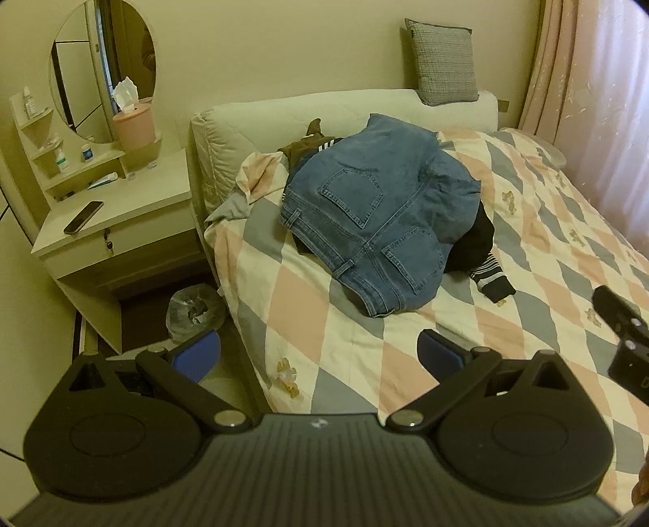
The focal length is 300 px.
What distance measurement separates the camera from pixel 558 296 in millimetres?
659

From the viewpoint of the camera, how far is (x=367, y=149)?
0.730m

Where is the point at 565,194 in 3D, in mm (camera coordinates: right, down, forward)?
(1040, -272, 937)

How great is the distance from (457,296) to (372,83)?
0.994 metres

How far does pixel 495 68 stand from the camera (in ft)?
4.324

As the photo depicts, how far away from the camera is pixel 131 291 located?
50.75 inches

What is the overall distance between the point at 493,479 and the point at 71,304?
1628mm

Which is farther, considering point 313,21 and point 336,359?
point 313,21

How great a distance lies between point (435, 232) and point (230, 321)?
0.878m

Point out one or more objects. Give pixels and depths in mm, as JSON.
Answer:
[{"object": "headboard", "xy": [325, 118], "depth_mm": 1014}, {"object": "checked bed", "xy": [325, 324], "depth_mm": 611}, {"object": "dark garment", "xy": [479, 243], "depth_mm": 677}]

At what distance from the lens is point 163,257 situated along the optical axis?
1190 mm

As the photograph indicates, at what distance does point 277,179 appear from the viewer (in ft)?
2.649

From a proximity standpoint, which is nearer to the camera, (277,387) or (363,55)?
(277,387)

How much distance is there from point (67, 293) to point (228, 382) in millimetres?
708

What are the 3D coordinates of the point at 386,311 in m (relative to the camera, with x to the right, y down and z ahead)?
(0.142, 0.109, 0.615)

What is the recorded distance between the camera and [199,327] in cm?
114.0

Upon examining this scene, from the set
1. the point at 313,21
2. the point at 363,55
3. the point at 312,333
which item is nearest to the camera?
the point at 312,333

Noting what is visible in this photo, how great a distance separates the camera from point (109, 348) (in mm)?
1142
